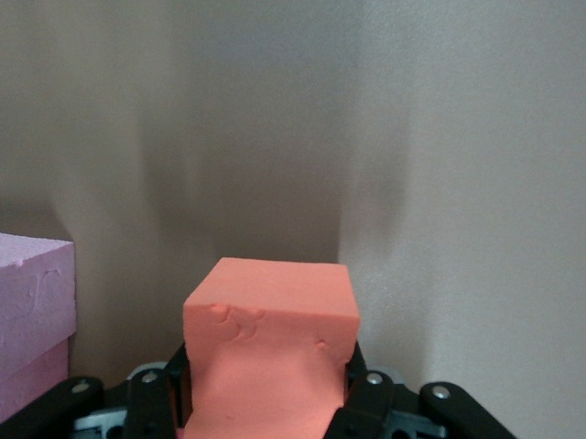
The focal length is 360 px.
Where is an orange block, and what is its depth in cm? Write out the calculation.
Location: (271, 326)
Endpoints: (186, 348), (353, 348)
Size in pixels = 353 - 186 = 167 px
Actual size ~ 5.9 cm
Distance = focal length * actual size / size in pixels = 360 * 5.9 / 167 = 12.7 cm
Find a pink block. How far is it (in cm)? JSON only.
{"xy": [37, 267], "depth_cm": 19.8}
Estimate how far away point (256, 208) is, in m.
0.20
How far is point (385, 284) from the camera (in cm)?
20.0
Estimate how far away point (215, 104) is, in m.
0.20
